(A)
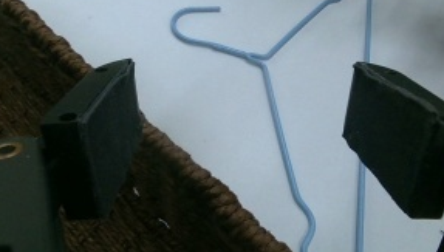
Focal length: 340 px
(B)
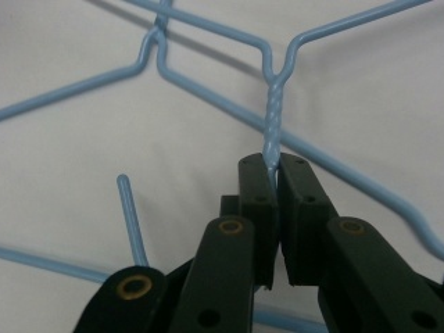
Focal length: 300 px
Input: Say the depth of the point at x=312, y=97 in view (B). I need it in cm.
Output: about 13.0 centimetres
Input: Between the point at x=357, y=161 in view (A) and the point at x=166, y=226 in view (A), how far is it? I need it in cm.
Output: about 16.3 centimetres
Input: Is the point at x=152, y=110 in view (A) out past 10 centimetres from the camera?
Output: yep
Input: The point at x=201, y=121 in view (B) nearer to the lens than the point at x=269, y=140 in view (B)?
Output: nope
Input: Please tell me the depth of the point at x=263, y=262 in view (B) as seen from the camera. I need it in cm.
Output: about 7.4 centimetres
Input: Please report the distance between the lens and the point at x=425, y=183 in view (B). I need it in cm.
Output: about 11.2 centimetres
